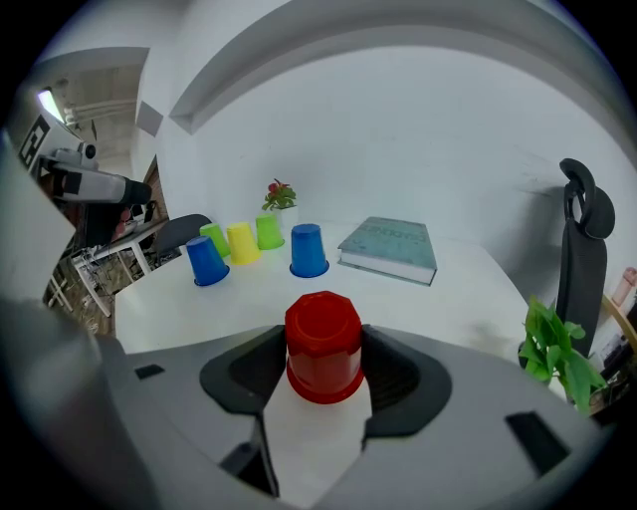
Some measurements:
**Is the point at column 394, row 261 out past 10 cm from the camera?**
Yes.

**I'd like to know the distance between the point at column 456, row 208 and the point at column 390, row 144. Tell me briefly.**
I get 25.4 cm.

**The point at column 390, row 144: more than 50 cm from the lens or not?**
No.

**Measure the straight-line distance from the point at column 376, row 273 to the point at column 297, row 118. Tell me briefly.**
Approximately 54.4 cm.

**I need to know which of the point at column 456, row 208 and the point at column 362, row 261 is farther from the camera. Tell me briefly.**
The point at column 456, row 208 is further away.

